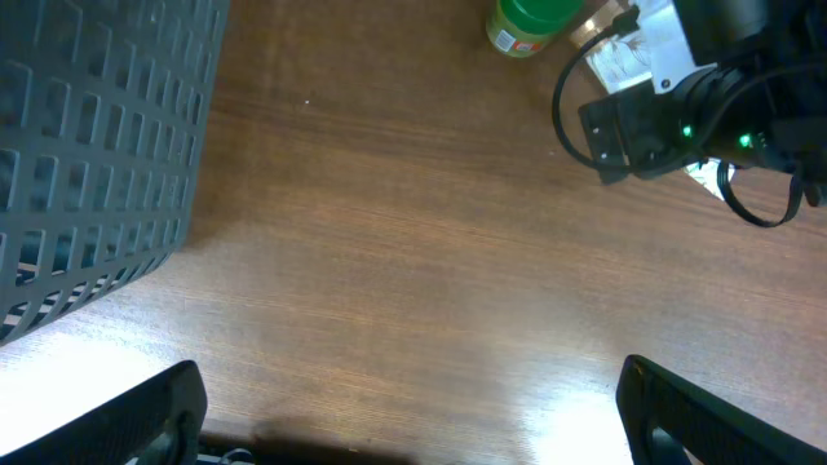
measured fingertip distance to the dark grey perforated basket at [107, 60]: 24.8cm.
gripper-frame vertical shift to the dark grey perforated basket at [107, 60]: Up 5.8cm.
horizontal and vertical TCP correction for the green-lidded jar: Right 9.1cm, up 7.8cm.
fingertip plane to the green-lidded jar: 31.6cm.
